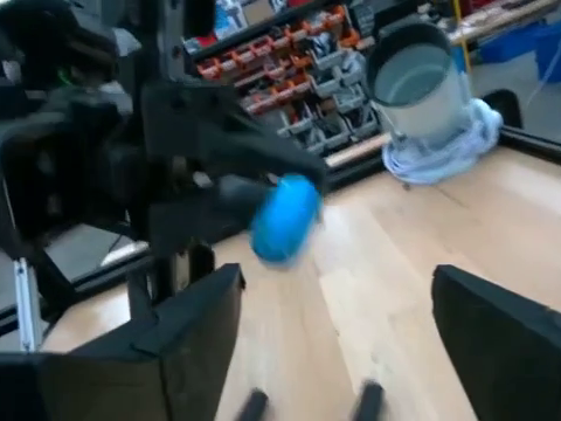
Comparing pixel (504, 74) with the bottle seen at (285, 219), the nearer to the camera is the bottle seen at (285, 219).
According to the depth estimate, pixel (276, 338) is 0.36 m from the camera.
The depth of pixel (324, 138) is 2.24 m.
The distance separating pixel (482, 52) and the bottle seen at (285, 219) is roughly 4.43 m.
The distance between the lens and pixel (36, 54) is 0.22 m.
